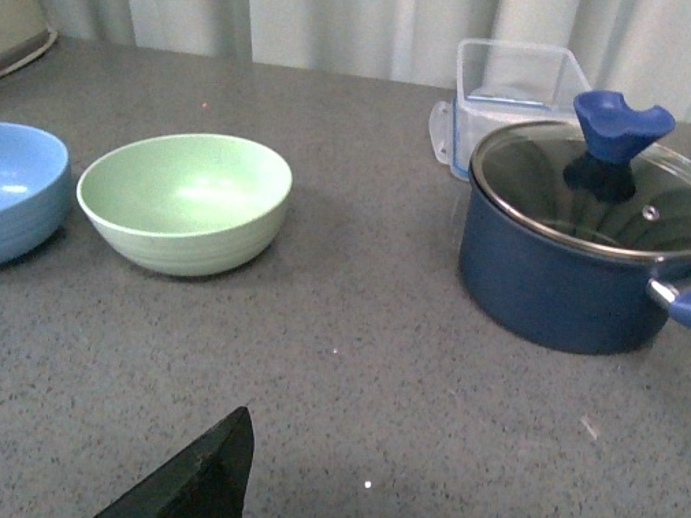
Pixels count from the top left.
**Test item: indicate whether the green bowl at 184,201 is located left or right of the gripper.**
Left

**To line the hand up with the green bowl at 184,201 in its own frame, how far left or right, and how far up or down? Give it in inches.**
Left 7.5 in, down 2.9 in

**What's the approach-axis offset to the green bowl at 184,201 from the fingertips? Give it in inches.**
Approximately 12.7 in

